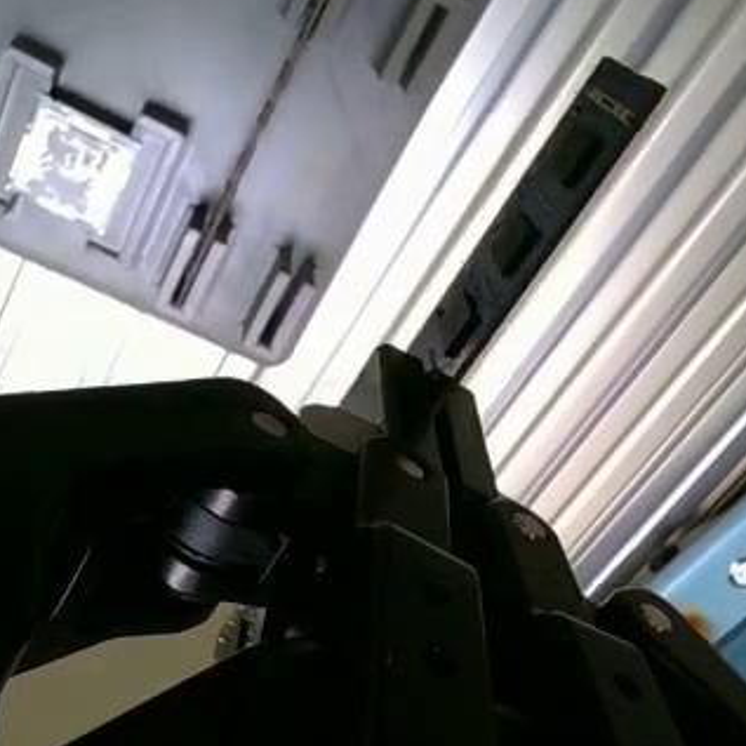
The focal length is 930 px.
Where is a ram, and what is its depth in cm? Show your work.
Location: (547, 203)
Endpoints: (434, 361), (635, 74)
Apparent size = sqrt((635 - 434)^2 + (361 - 74)^2) = 350 px
Physical size ≈ 5.3 cm
Distance from the camera = focal length * physical size / apparent size = 930 * 5.3 / 350 = 14.1 cm
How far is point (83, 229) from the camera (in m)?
0.342
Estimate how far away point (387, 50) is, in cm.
32.1
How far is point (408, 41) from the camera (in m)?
0.306
